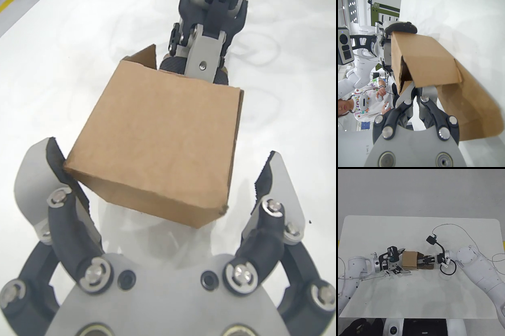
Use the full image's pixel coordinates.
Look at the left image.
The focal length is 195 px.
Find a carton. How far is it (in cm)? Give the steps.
Pixel: (161, 146)
Endpoints: (84, 125), (233, 161)
Size in pixels = √((233 − 84)² + (161 − 125)²) = 153 px
Real size ≈ 8.3 cm
Depth = focal length × real size ÷ size in pixels = 195 × 8.3 ÷ 153 = 10.6 cm
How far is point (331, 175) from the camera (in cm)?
17.9
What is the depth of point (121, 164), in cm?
9.7
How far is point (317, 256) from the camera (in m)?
0.147
